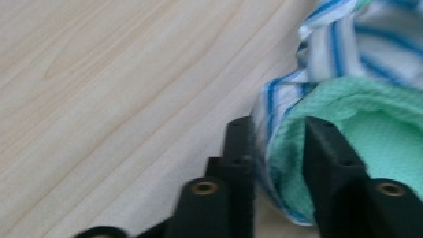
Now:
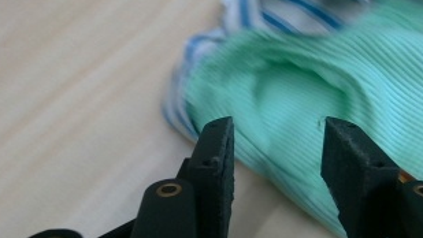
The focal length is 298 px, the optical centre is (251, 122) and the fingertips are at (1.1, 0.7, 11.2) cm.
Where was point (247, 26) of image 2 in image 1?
[339, 72]
